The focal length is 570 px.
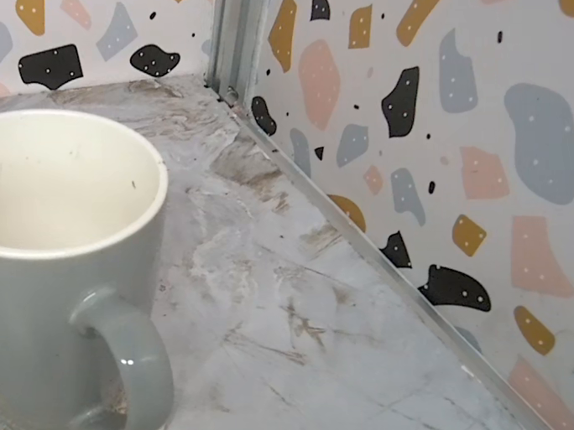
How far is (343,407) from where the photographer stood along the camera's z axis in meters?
0.26

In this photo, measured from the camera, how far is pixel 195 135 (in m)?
0.44

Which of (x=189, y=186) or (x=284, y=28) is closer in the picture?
(x=189, y=186)

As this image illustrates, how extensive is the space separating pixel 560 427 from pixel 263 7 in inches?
14.80

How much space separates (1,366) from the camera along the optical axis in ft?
0.52

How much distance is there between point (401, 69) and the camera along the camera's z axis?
421mm

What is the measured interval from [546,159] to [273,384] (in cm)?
18.0

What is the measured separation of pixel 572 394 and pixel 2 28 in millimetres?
462

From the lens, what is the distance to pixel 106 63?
519mm

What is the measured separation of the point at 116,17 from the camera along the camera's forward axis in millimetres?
505

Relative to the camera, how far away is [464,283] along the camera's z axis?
0.39 metres

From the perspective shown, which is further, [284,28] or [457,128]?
[284,28]

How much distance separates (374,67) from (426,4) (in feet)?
0.17

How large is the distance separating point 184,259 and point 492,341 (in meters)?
0.19

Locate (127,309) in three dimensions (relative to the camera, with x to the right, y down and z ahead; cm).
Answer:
(-4.3, 2.4, 14.8)

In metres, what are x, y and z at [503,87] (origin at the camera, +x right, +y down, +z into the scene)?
(0.105, -0.060, 0.362)

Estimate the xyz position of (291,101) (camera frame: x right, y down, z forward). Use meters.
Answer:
(-0.003, -0.089, 0.529)

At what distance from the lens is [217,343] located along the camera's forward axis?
0.27 m

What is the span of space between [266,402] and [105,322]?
0.13 m

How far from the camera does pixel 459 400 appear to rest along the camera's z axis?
282 mm
